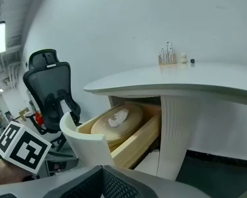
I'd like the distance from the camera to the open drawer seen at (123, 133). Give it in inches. 11.2 in
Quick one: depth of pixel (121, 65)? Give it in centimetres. 78.9 cm
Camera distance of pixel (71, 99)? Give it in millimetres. 1019 mm
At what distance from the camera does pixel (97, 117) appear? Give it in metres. 0.379 m
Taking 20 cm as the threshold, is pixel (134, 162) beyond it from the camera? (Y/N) Y
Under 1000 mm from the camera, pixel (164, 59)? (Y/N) Y
